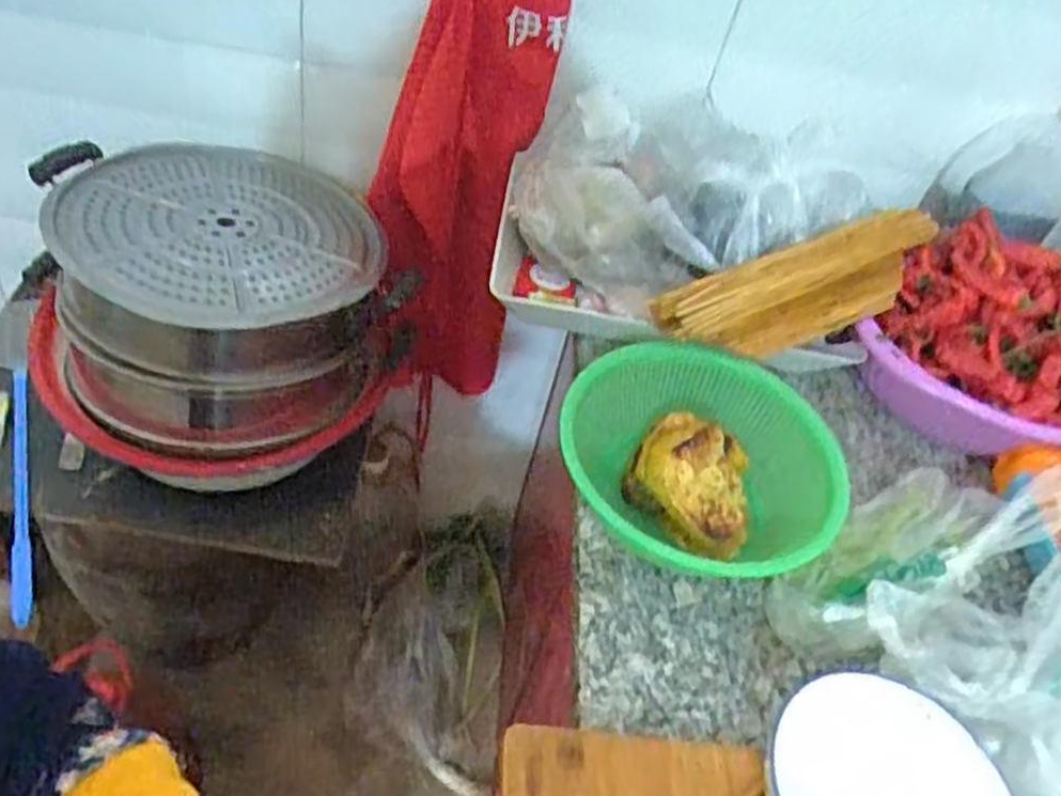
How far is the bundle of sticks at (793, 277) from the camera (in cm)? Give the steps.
Opposite edges: (662, 333), (938, 229)
Real size ≈ 27.8 cm
Apparent size = √((938 - 662)² + (333 - 229)²) = 295 px
Focal length ≈ 840 px
Depth = focal length × real size / apparent size = 840 × 27.8 / 295 = 79.2 cm
